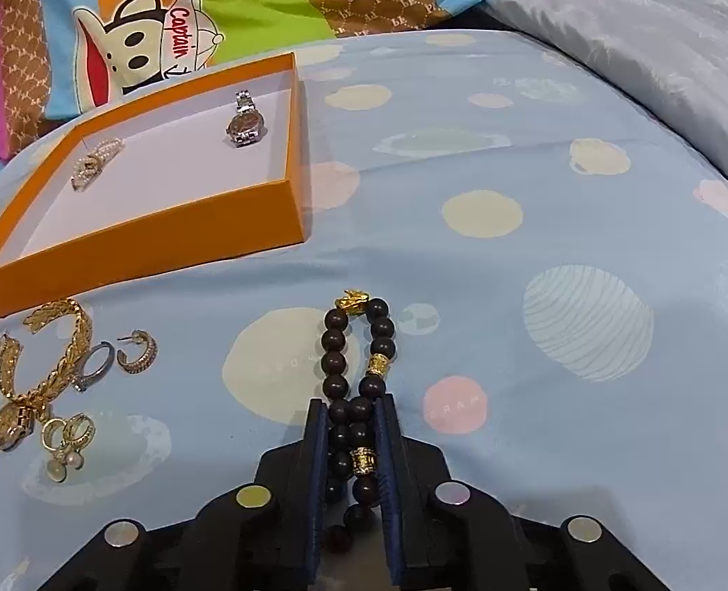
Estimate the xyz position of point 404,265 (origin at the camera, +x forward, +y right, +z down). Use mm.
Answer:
(165, 16, -11)

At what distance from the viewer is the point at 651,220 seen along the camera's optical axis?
0.17 meters

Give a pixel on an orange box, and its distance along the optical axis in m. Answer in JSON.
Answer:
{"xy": [154, 251], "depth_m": 0.172}

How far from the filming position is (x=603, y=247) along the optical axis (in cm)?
15.8

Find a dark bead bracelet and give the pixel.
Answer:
(349, 376)

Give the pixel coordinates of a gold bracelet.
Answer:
[60, 355]

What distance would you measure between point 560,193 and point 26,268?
0.26 meters

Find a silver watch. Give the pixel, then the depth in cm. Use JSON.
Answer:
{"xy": [246, 122], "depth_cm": 25.8}

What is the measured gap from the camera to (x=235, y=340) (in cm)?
15.2

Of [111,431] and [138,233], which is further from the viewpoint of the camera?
[138,233]

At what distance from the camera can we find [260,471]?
8.7 cm

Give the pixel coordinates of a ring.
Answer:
(99,369)

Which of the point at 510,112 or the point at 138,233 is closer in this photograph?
the point at 138,233

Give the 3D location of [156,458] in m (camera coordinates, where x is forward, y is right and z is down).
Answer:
(0.124, -0.069, 0.054)

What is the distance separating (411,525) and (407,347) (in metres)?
0.07

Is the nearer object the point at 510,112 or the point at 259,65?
the point at 510,112

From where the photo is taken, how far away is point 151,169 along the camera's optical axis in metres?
0.26

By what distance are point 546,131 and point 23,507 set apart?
1.046 ft

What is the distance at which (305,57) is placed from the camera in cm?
37.5

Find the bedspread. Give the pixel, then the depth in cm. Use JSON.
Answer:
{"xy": [592, 258], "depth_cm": 15.5}

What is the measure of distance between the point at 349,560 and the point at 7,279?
0.679 feet

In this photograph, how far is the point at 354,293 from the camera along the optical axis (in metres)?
0.15

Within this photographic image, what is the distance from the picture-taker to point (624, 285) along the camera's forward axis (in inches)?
5.63
